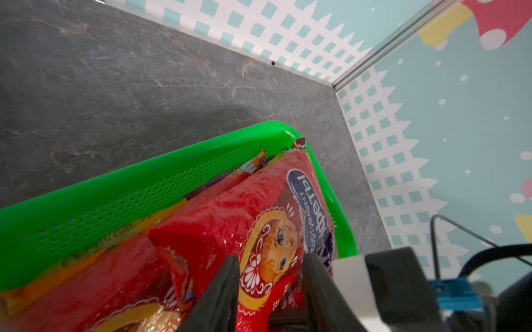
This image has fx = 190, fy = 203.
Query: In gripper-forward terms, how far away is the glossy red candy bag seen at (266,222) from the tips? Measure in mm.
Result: 47 mm
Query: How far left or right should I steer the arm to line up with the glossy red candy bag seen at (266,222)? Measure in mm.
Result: 1 mm to the left
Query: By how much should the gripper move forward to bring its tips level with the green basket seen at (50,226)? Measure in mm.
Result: 36 mm
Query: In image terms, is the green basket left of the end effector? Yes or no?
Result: yes
